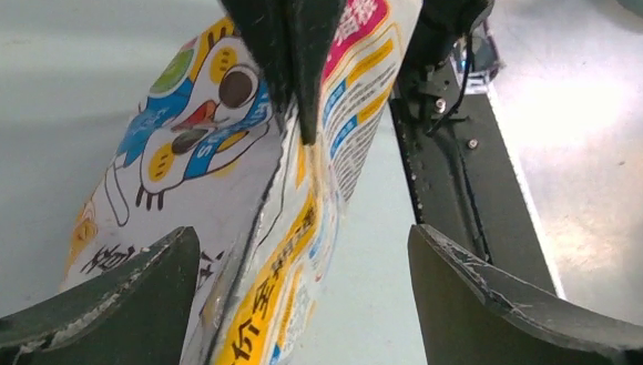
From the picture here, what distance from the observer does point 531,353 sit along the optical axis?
7.0cm

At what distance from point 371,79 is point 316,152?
0.095 meters

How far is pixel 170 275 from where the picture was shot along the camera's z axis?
0.117 m

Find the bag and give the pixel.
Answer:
(200, 154)

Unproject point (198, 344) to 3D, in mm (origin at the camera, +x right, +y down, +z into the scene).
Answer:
(-43, 56, 165)

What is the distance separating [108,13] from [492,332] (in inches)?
21.84

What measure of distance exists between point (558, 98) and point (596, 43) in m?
0.134

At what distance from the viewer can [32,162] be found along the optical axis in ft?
1.400

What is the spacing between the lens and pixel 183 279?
5.16 inches

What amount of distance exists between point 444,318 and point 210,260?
0.119 m

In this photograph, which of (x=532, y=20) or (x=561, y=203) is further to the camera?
(x=532, y=20)

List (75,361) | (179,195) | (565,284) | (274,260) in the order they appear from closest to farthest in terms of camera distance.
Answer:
(75,361) → (274,260) → (179,195) → (565,284)

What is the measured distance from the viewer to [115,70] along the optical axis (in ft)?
1.601

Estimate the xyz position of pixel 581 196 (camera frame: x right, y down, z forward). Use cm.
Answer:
(28.1, 1.6, 52.4)

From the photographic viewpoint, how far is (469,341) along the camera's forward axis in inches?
3.78

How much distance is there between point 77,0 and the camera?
520mm

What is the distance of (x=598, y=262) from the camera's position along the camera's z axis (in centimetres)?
49.0

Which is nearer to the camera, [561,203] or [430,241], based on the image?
[430,241]
